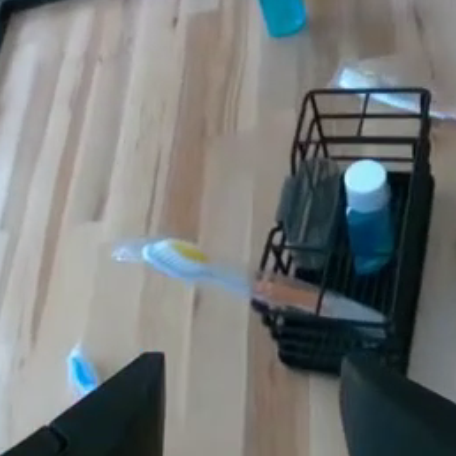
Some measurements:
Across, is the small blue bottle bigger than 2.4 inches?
no

